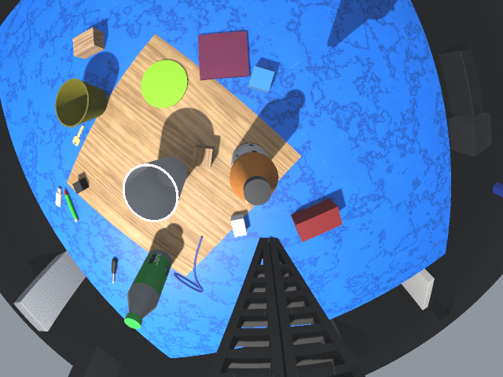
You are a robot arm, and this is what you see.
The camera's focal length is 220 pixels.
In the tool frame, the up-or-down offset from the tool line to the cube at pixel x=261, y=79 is 12 cm up.
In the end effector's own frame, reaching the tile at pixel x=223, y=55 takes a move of 6 cm left, 17 cm up and 28 cm forward.
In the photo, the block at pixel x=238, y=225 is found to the left of the gripper.
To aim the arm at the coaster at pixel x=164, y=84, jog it 16 cm left and 13 cm up.
